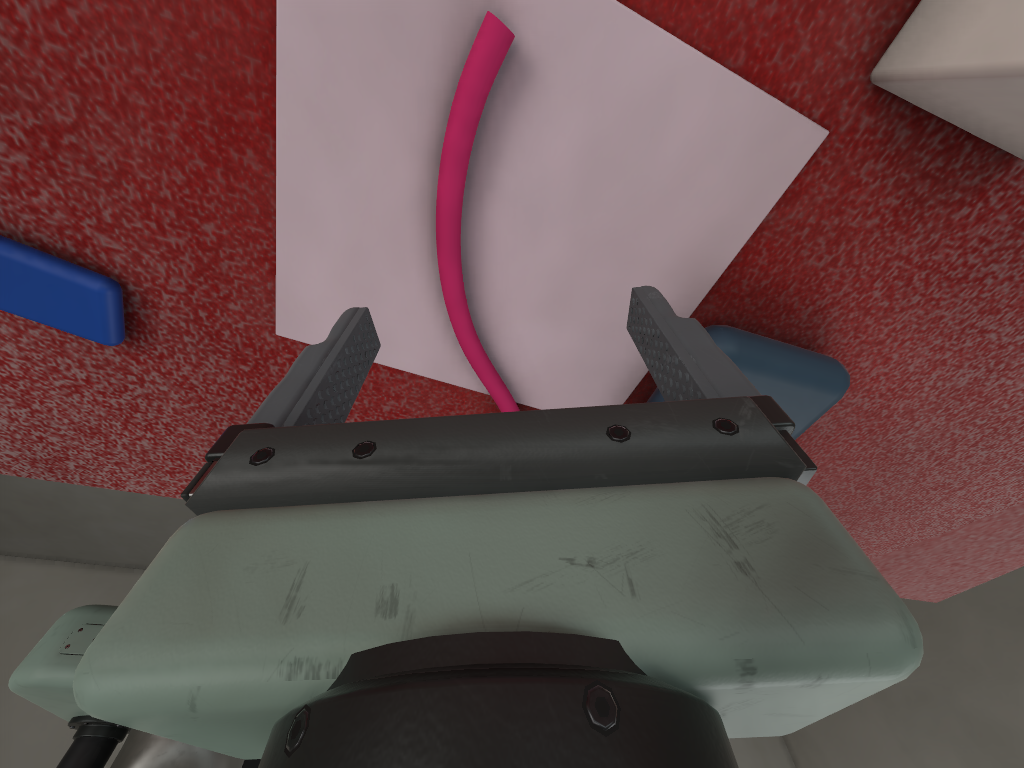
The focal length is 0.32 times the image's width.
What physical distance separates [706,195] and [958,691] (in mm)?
2762

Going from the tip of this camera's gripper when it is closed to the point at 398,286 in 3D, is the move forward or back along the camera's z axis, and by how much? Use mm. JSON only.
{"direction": "forward", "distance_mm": 107}

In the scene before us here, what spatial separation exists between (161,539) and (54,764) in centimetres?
80.7

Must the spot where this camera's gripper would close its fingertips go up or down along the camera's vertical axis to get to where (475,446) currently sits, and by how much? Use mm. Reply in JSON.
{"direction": "down", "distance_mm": 41}

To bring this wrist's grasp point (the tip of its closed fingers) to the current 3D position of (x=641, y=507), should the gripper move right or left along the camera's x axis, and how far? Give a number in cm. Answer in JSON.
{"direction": "right", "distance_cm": 2.5}

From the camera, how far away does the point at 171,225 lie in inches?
9.50

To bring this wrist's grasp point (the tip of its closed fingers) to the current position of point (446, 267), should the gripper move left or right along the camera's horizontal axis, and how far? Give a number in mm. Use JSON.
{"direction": "left", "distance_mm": 39}

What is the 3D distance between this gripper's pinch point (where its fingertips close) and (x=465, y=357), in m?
0.150

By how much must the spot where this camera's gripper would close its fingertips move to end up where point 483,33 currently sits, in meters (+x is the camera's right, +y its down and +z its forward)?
(-0.009, -0.139, 0.015)

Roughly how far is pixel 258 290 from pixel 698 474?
31.2 centimetres

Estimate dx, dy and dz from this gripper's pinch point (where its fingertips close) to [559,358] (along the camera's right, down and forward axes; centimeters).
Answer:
(4.5, 0.8, 14.9)

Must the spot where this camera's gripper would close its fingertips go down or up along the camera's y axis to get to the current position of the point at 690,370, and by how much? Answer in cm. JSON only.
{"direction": "down", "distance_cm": 2.5}

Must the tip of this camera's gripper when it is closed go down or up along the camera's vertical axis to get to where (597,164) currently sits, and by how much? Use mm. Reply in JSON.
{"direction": "up", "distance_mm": 104}

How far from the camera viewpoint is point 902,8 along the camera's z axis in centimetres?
18.7

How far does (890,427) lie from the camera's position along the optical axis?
0.377m

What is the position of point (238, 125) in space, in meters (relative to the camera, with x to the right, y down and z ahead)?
(-0.156, -0.147, 0.209)

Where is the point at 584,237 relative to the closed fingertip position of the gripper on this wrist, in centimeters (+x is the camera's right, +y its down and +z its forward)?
(5.4, -7.0, 8.8)

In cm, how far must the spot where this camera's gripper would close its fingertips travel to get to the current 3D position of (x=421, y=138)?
13.3

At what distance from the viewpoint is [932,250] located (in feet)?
0.867

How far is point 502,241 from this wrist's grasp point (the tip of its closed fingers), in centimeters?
11.2
